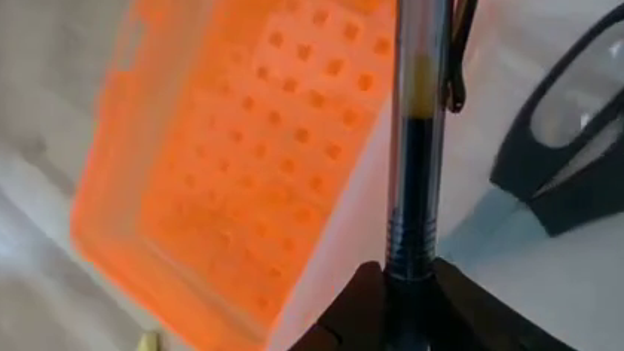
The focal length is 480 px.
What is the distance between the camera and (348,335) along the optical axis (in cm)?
6.9

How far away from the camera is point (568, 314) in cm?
15.5

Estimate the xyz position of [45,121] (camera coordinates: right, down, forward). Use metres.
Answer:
(-0.193, -0.039, 0.371)

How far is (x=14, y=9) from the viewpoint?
40.8 centimetres

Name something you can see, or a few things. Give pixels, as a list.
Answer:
- black clip (458, 75)

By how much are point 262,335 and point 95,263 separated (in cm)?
13.2

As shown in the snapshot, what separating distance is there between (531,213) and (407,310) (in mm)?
94

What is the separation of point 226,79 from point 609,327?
0.202 m

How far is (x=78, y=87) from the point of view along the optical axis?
0.349 metres

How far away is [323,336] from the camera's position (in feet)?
0.226

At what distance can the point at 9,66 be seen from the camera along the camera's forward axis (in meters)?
0.408

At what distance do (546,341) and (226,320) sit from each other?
0.680ft

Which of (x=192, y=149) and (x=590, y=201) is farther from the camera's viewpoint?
(x=192, y=149)

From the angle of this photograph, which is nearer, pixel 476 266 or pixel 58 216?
pixel 476 266

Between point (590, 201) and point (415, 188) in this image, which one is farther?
point (590, 201)

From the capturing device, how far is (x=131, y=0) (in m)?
0.318

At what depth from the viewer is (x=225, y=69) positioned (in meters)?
0.253

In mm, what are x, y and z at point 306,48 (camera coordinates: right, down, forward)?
(-2, -59, 227)
